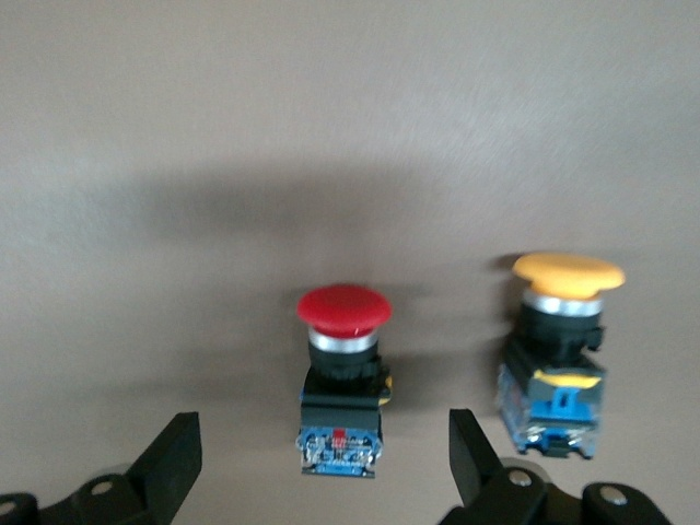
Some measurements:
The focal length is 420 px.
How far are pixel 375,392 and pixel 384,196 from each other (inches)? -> 3.2 inches.
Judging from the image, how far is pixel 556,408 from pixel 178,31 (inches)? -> 8.3 inches.
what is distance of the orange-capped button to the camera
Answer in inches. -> 6.4 inches.
